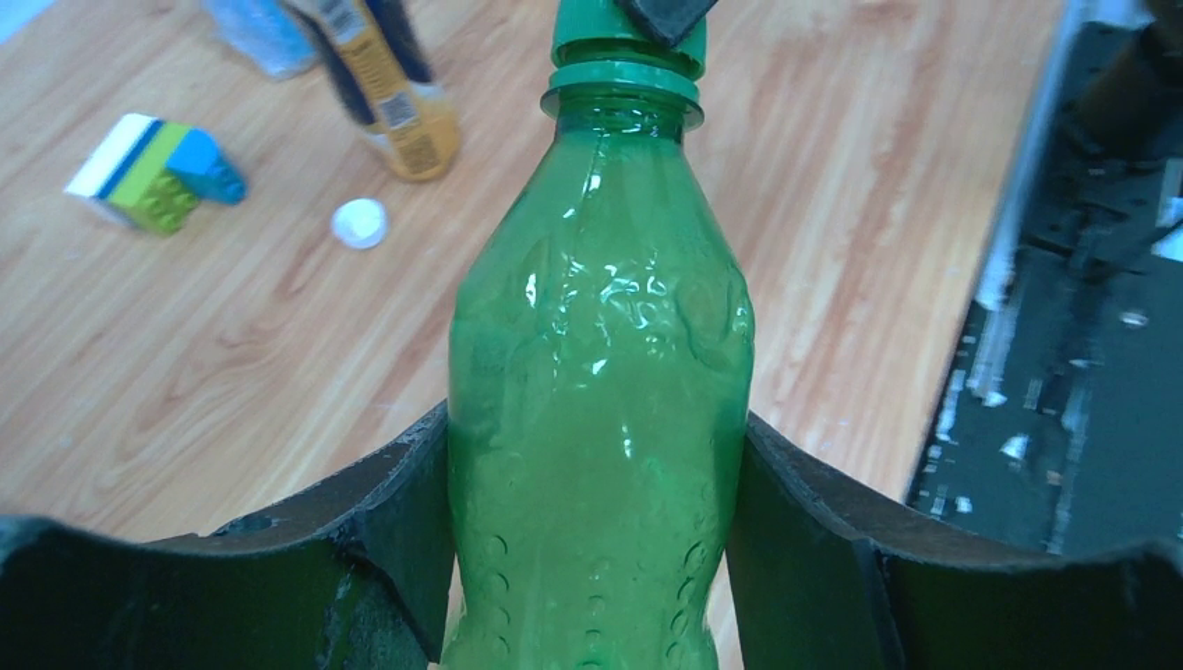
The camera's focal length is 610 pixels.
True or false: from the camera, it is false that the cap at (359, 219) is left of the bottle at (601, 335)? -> False.
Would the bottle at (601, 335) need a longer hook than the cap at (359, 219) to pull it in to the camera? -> No.
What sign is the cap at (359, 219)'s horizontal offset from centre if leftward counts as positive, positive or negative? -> Positive.
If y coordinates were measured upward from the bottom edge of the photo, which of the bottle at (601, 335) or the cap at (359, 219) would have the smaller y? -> The bottle.
